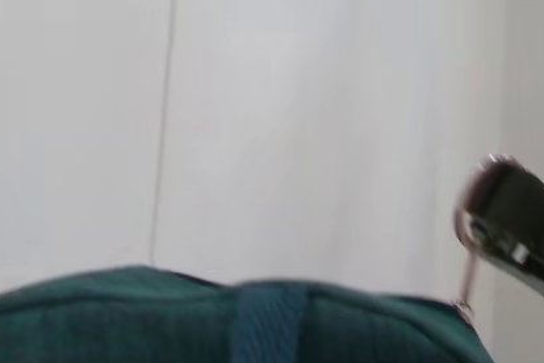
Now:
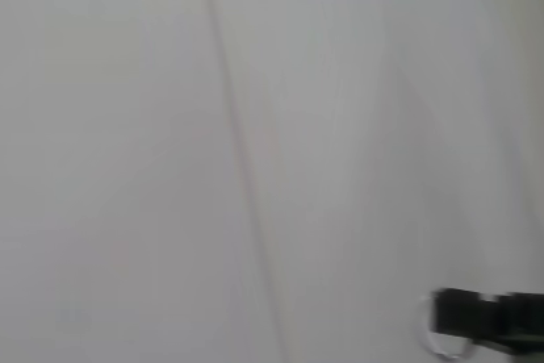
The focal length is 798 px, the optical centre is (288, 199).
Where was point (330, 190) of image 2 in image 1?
[242, 106]
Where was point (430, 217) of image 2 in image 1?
[331, 167]
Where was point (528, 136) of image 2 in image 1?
[446, 123]
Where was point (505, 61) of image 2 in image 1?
[447, 45]
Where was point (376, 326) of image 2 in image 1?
[248, 252]
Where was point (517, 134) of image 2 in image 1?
[436, 118]
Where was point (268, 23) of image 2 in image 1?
out of view
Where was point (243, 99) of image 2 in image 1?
out of view
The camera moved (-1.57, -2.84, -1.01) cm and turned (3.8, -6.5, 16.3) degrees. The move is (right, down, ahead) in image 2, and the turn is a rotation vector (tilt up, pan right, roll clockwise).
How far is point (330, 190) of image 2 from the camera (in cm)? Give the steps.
Same point in image 1: (242, 106)
Lens distortion: small
Corrected for the turn = (242, 106) rotated by (-3.8, 6.5, -16.3) degrees = (315, 163)
Shift in y = 163 − 190 = -27 px
Pixels from centre = 163 − 199 = -36 px
Depth = (focal length × move down − pixels from centre × move ahead) / shift = (798 × (-2.84) − (-36) × (-1.01)) / (-27) = (-2266.32 − 36.36) / (-27) = -2302.68 / (-27) = 85.3 cm
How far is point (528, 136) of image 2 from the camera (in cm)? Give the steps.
Same point in image 1: (446, 123)
Lens distortion: small
Corrected for the turn = (446, 123) rotated by (-3.8, 6.5, -16.3) degrees = (519, 119)
Shift in y = 119 − 136 = -17 px
Pixels from centre = 119 − 199 = -80 px
Depth = (focal length × move down − pixels from centre × move ahead) / shift = (798 × (-2.84) − (-80) × (-1.01)) / (-17) = (-2266.32 − 80.8) / (-17) = -2347.12 / (-17) = 138.1 cm
